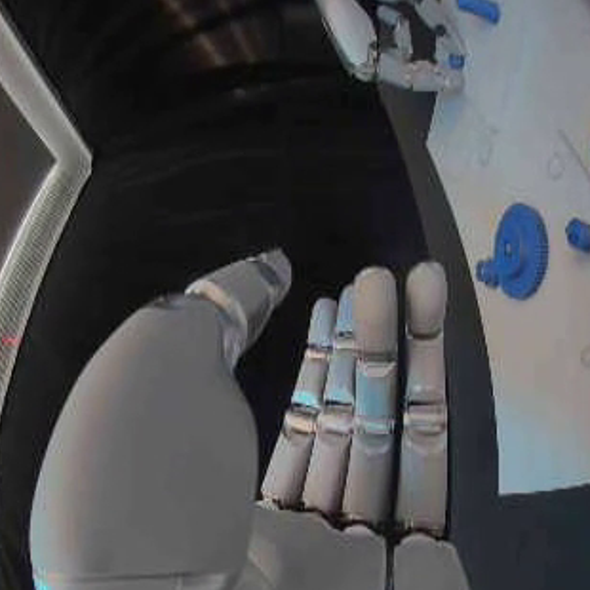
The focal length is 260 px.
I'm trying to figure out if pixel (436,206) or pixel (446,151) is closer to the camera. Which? pixel (446,151)
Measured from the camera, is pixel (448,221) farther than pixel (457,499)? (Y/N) Y
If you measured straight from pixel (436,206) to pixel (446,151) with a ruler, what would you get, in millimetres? 81 mm
